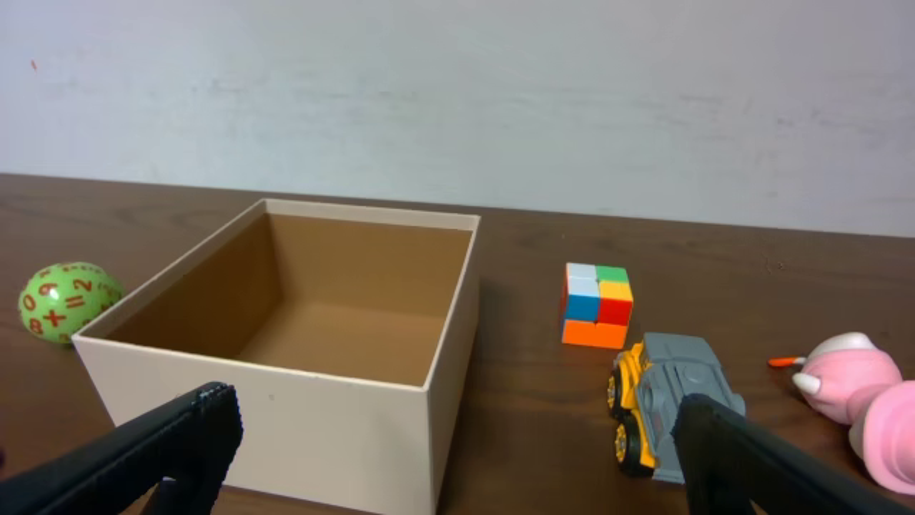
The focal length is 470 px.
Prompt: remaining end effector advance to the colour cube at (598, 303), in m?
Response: About 0.238 m.

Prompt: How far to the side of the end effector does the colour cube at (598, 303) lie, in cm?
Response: Right 11.0 cm.

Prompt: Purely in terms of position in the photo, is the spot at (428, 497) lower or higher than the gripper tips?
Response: Lower.

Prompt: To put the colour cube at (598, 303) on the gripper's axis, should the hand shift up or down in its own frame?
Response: Down.

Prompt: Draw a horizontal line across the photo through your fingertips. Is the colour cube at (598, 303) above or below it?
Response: Above.

